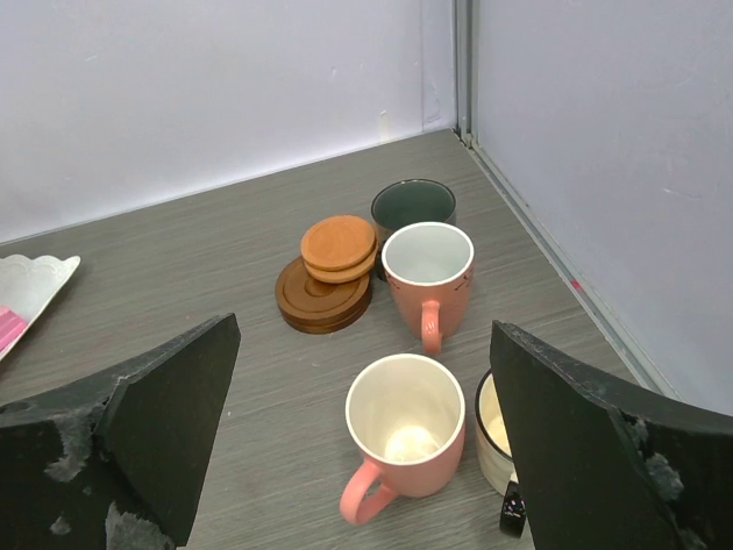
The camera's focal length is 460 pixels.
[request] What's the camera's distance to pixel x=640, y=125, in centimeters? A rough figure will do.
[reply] about 39 cm
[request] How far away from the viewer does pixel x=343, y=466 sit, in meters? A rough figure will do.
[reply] about 0.39 m
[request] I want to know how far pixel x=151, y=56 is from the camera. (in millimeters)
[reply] about 614 mm
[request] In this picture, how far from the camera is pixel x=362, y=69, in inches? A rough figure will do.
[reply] about 27 in
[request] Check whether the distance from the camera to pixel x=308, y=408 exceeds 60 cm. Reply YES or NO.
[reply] NO
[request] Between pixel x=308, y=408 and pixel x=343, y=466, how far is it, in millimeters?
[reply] about 67 mm
